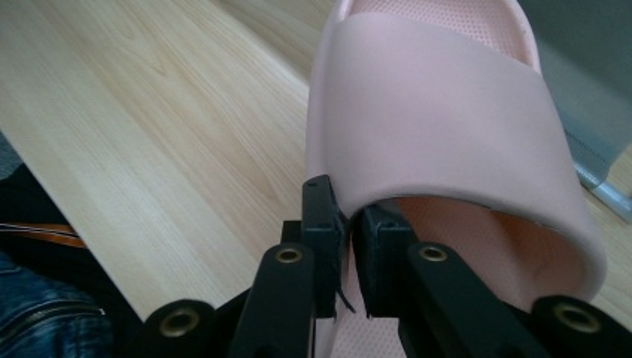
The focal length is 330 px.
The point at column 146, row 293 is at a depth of 22.1 cm.
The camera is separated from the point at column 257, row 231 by 23.1 cm.
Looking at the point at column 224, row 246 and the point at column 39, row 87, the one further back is the point at column 39, row 87.
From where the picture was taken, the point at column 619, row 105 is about 25.0 cm away.
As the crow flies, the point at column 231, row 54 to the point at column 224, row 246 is 15.8 cm.
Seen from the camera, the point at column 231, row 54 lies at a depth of 27.1 cm.
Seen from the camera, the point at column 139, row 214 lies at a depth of 23.6 cm.
